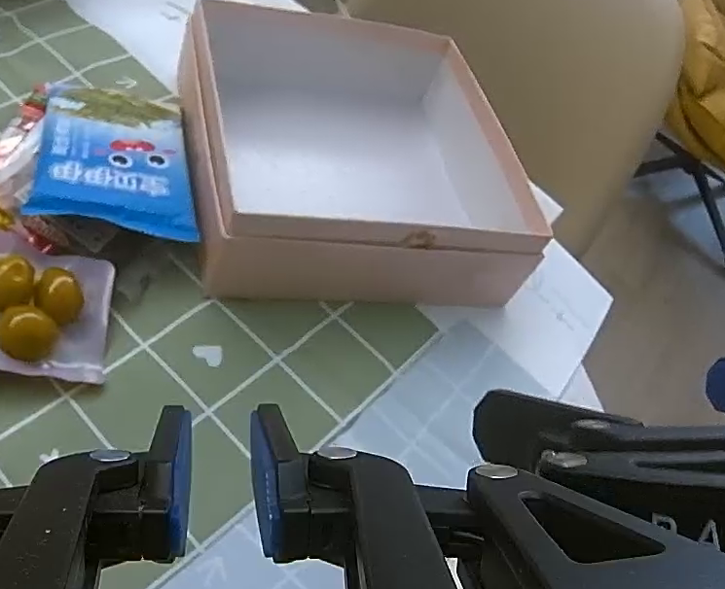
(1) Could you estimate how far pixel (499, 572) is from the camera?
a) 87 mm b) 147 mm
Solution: a
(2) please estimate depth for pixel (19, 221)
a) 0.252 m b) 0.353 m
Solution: b
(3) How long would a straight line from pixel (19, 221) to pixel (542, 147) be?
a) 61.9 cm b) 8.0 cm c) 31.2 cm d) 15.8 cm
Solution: a
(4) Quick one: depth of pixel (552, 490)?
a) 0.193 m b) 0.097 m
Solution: b
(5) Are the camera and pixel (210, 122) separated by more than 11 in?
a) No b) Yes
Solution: b
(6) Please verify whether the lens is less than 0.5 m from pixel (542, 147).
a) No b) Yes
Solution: a
